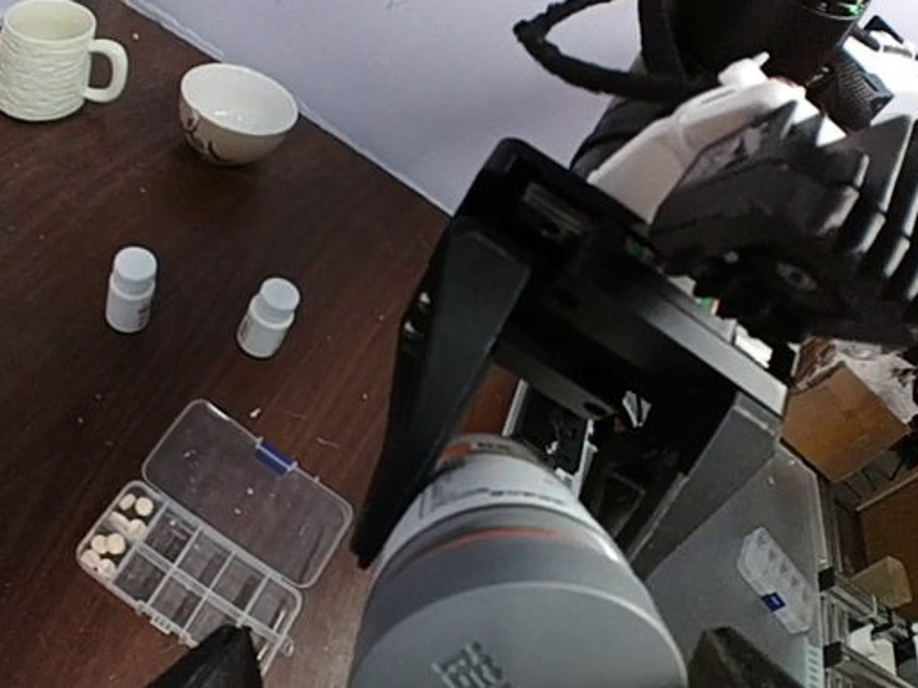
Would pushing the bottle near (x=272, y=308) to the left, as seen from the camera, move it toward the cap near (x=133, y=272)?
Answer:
yes
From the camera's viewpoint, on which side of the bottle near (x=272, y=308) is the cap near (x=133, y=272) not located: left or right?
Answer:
right
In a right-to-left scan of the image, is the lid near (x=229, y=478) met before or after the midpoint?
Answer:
after
